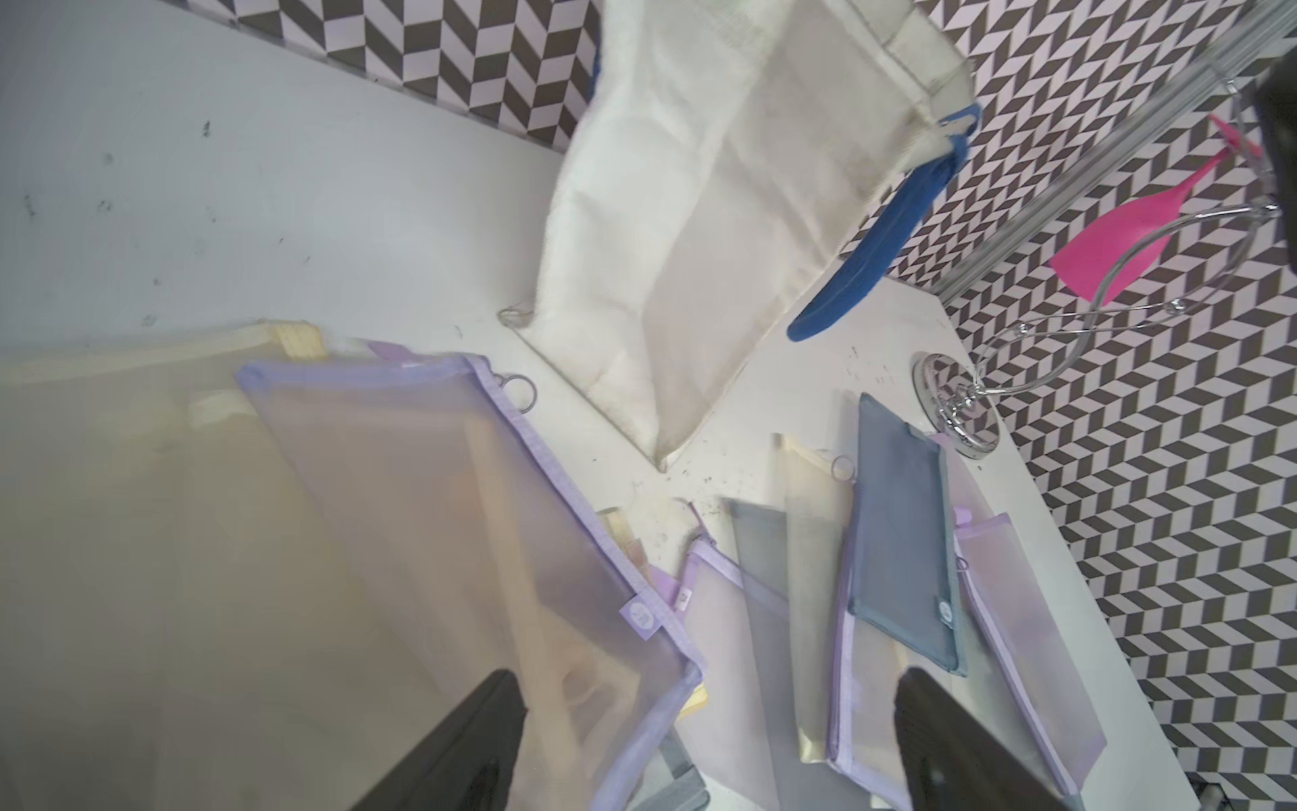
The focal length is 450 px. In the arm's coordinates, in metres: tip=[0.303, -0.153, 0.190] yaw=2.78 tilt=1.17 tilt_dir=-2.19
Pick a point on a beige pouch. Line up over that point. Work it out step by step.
Beige pouch: at (140, 457)
Going straight down, the gripper lands at: (499, 738)
Gap right in the picture: about -0.173 m
Gap up in the picture: about 0.093 m
Picture right, in the arm's axes = (cos(yaw), sin(yaw)) = (cos(2.78), sin(2.78)) = (-0.935, 0.354)
Picture up, in the arm's axes = (-sin(yaw), cos(yaw)) = (-0.354, -0.935)
Move = gap right * picture right + gap up * picture up = -0.173 * (-0.935, 0.354) + 0.093 * (-0.354, -0.935) = (0.129, -0.148) m
New position = tip + move = (0.303, -0.153) + (0.129, -0.148) = (0.432, -0.301) m
Distance to move = sqrt(0.129^2 + (-0.148)^2) = 0.196 m
Lined up before the move (within 0.02 m)? 0.196 >= 0.02, so no
